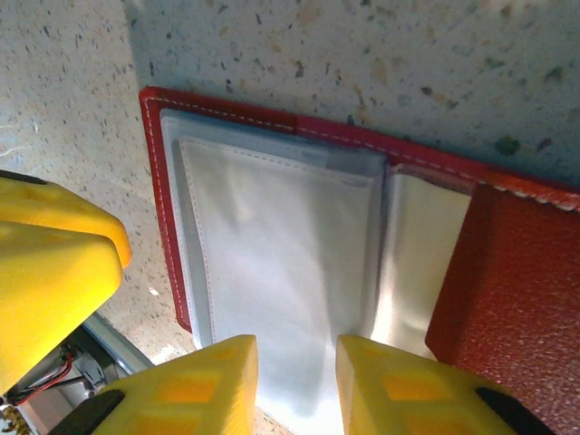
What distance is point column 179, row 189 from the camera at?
Maybe 11.0 cm.
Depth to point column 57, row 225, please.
Roughly 10.2 cm.
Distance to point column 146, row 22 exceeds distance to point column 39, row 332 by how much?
It's 2.5 cm deeper.
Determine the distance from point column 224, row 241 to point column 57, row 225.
I'd say 4.8 cm.
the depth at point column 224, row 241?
I'd say 10.7 cm.
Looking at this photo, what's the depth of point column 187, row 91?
It's roughly 10.7 cm from the lens.
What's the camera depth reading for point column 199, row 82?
Somewhere near 10.3 cm.
